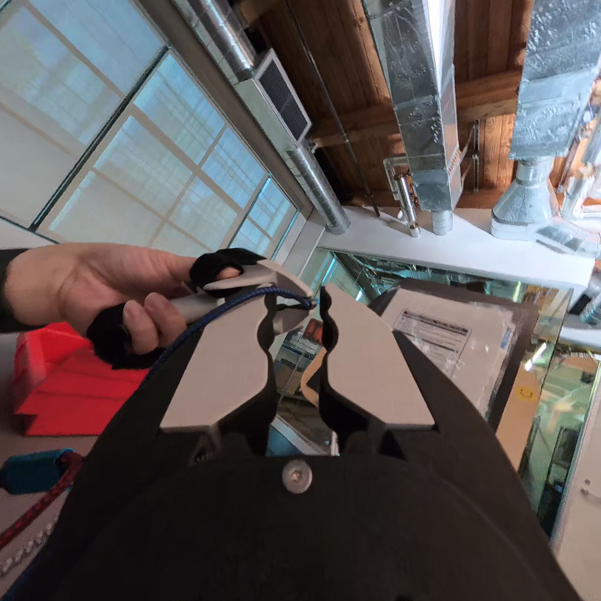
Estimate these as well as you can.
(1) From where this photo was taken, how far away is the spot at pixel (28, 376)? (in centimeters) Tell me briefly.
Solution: Looking through the camera, the spot at pixel (28, 376) is about 27.1 centimeters away.
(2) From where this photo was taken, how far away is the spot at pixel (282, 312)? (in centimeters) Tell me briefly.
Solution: Looking through the camera, the spot at pixel (282, 312) is about 18.9 centimeters away.
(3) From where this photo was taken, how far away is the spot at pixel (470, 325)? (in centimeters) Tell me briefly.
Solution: Looking through the camera, the spot at pixel (470, 325) is about 45.8 centimeters away.
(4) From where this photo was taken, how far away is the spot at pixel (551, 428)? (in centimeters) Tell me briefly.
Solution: Looking through the camera, the spot at pixel (551, 428) is about 441.8 centimeters away.
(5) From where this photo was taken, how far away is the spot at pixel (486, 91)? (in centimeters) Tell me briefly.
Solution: Looking through the camera, the spot at pixel (486, 91) is about 193.6 centimeters away.
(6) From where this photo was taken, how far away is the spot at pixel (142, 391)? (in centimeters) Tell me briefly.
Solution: Looking through the camera, the spot at pixel (142, 391) is about 7.2 centimeters away.
